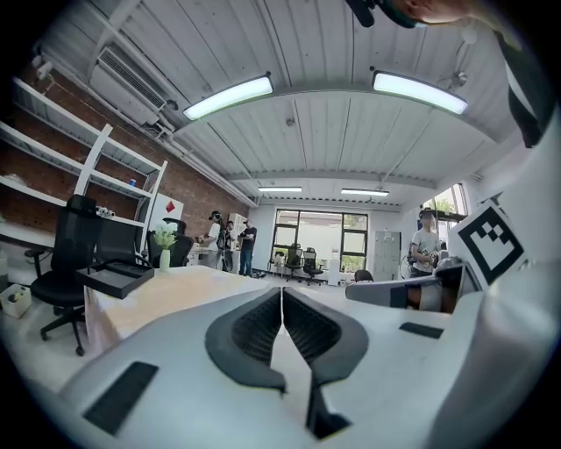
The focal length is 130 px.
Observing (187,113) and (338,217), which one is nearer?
(187,113)

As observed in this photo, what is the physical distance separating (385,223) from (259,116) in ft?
16.357

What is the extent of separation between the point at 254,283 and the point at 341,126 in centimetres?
235.0

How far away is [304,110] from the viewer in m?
1.514

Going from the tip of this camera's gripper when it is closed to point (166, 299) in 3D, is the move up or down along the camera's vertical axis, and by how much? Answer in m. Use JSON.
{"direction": "down", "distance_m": 0.209}

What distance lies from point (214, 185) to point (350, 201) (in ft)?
14.609

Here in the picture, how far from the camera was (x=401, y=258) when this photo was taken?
3225 millimetres

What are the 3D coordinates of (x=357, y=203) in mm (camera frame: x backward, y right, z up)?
(-4285, 2740, 704)

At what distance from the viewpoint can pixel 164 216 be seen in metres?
1.650

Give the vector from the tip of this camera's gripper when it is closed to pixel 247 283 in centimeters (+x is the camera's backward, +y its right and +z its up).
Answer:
(-64.5, -20.4, -31.2)

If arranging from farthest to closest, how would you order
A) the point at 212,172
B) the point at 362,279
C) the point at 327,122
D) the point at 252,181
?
the point at 252,181 → the point at 212,172 → the point at 362,279 → the point at 327,122

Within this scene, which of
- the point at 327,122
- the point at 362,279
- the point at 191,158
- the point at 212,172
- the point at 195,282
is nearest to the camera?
the point at 195,282

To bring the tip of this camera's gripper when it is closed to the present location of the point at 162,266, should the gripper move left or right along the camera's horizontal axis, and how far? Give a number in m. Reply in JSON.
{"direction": "left", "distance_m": 0.645}

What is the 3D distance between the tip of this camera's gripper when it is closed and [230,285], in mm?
688

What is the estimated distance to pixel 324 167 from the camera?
279.8 cm

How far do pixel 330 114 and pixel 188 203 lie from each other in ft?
10.620

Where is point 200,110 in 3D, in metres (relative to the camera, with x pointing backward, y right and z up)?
(-1.207, -0.993, 1.412)

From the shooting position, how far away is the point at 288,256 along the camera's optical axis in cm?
449.6

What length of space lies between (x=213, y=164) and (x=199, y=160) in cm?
77.7

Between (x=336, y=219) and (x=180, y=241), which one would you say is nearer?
(x=180, y=241)

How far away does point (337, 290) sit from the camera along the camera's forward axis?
321.3 centimetres

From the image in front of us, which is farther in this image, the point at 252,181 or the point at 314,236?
the point at 314,236

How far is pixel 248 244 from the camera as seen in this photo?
3.409 metres

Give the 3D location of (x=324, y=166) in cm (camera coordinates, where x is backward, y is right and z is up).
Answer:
(-273.2, 100.0, 128.3)

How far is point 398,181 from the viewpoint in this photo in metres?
2.376

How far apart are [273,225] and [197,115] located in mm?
4152

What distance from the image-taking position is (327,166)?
2719 millimetres
